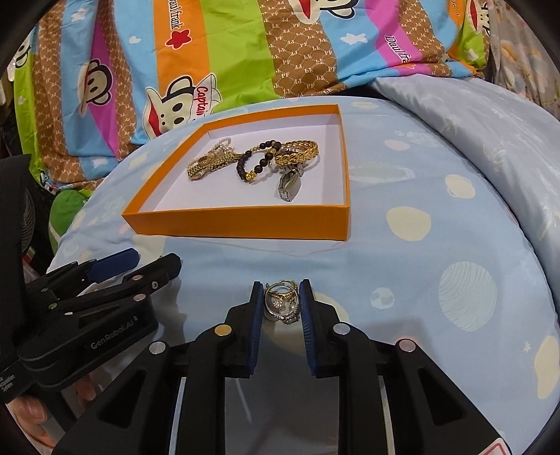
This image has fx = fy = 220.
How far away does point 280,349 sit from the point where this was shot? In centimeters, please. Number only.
10.7

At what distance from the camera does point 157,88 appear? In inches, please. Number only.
14.6

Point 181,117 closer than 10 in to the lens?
No.

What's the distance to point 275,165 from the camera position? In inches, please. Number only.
8.7

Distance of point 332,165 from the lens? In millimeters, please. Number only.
203

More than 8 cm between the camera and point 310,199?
Yes.

